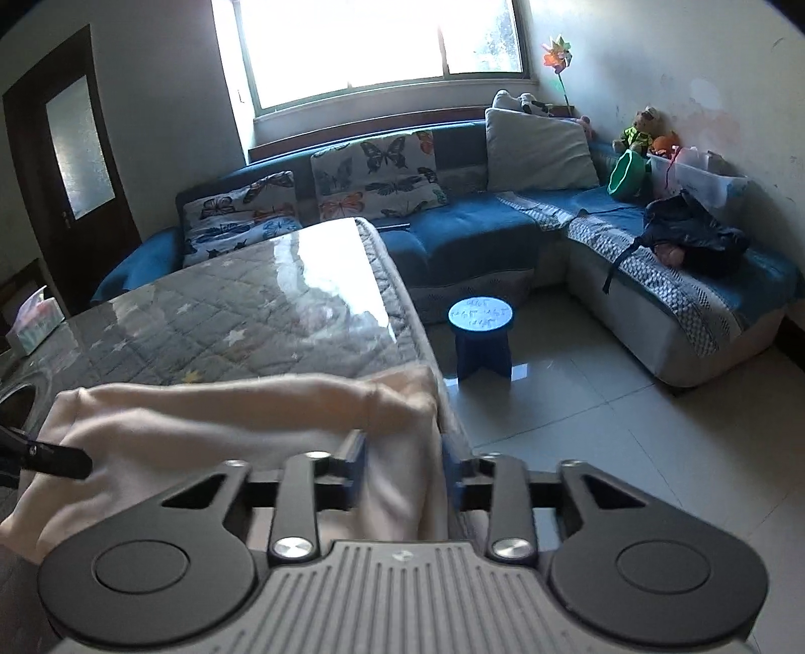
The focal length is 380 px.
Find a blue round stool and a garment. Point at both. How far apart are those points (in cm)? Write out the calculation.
Blue round stool: at (481, 336), depth ≈ 106.4 cm
Garment: at (227, 407), depth ≈ 17.2 cm
Difference across the image ≈ 32.0 cm
Depth difference = 106.4 - 17.2 = 89.2 cm
Straight-line distance = √(difference across the image² + depth difference²) = √(32.0² + 89.2²) = 94.8 cm
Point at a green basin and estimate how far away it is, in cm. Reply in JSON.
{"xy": [626, 173], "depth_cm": 127.7}
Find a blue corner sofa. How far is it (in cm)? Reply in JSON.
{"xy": [472, 226], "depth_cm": 135.0}
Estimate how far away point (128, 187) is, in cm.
156.0
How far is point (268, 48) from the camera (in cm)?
183.0
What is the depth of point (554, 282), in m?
1.456
